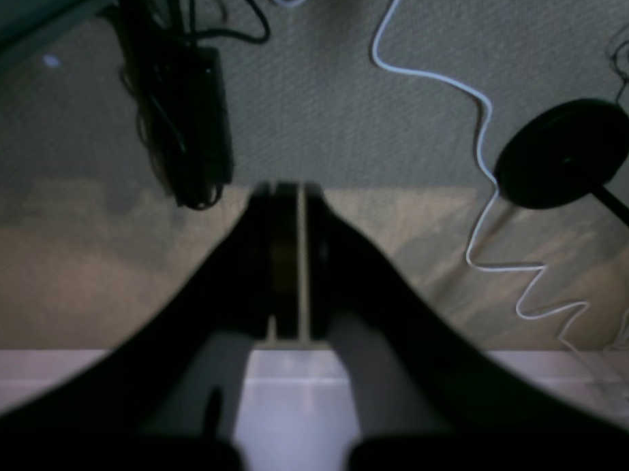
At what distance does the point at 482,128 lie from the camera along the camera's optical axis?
62.0cm

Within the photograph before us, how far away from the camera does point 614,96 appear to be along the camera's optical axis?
1.991 ft

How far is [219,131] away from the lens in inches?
21.44

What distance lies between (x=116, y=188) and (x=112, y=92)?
0.17 meters

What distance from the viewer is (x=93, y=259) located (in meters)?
0.73

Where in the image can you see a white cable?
(488, 108)

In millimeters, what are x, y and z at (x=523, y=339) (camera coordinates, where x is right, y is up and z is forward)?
(595, -298, 1089)

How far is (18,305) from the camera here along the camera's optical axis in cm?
80.9

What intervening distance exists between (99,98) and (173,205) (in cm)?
20.9

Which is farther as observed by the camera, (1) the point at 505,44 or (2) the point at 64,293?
(2) the point at 64,293

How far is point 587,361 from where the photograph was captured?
3.738 ft

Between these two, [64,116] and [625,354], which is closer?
[64,116]

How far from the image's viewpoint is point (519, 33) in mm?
528

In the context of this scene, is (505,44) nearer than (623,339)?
Yes

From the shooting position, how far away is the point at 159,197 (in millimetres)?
651

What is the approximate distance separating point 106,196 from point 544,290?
1006 millimetres

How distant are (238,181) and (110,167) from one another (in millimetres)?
209

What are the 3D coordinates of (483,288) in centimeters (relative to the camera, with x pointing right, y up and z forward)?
(40.4, -12.7, 91.1)
